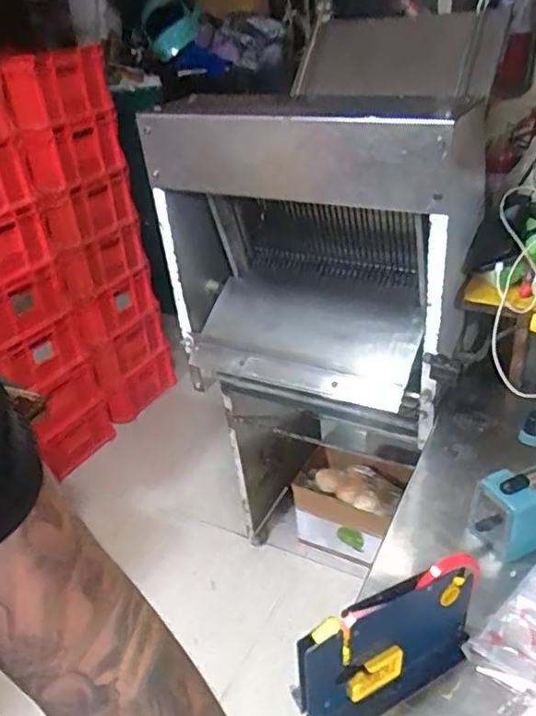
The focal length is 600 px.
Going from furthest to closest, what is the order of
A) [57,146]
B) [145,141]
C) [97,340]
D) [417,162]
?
[97,340]
[57,146]
[145,141]
[417,162]

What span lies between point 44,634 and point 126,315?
183.3cm

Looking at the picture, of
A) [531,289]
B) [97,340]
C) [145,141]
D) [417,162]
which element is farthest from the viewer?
[97,340]

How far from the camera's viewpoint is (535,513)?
75.2 cm

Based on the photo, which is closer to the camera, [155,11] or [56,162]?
[56,162]

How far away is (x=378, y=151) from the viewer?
0.870 meters

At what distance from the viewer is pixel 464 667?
2.109 ft

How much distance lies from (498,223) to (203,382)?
67.7cm

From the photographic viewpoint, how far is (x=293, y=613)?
4.899ft

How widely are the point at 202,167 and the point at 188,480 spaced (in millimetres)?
1296

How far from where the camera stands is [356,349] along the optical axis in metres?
1.120

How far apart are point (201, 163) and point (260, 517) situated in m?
1.140

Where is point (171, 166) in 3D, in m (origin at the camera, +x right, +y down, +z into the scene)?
(-0.168, -0.332, 1.067)

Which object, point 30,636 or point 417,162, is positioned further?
point 417,162

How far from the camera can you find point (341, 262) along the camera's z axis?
4.037 feet

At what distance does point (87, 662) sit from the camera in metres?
0.365

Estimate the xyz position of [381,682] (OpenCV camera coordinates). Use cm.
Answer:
(11.9, 34.1, 61.1)

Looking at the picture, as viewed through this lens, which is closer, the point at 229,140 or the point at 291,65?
the point at 229,140

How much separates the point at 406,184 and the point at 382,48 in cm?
46.2

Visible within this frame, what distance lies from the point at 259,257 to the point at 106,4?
150.9 cm

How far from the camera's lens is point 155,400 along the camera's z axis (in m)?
2.445

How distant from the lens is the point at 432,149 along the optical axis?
0.834 meters

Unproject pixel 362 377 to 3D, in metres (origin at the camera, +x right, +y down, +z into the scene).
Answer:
(0.171, 0.036, 1.082)
